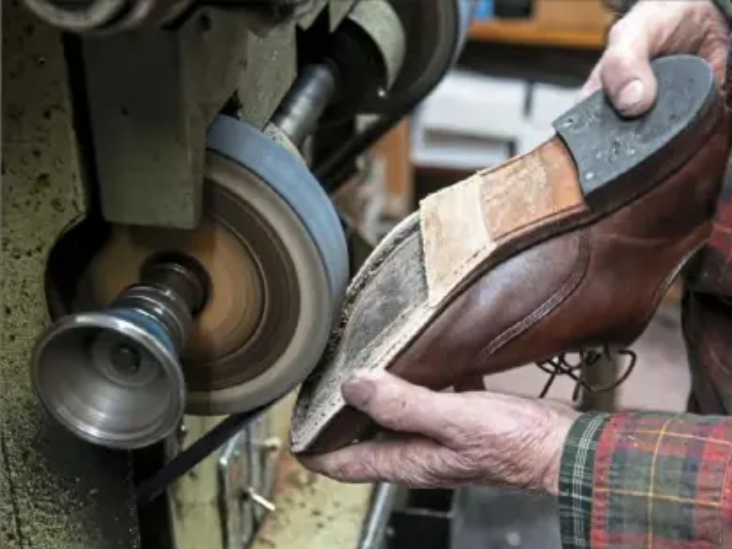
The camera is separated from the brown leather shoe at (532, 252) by 1030 mm.
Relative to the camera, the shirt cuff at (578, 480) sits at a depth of 967 mm.
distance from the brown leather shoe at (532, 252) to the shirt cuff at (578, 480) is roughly 147 mm
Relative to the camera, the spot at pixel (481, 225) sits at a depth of 1038 mm.
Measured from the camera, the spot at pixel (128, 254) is 950 mm away.
